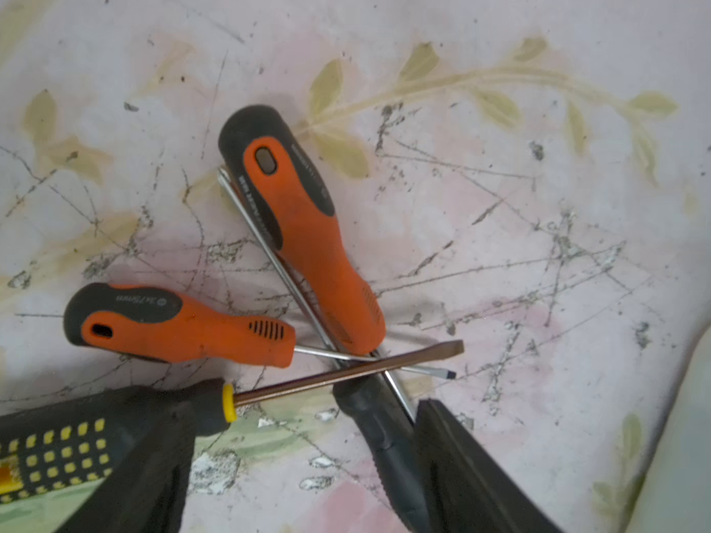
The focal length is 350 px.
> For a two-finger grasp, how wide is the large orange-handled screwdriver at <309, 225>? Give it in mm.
Close to 26 millimeters.
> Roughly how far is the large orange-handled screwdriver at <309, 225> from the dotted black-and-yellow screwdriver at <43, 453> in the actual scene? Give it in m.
It's about 0.116 meters.
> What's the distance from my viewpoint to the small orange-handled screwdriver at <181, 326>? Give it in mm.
126 millimeters or so.
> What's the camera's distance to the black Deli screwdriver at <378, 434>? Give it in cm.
Looks like 14.4 centimeters.
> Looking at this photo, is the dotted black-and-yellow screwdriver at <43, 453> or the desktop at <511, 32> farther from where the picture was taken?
I'd go with the desktop.
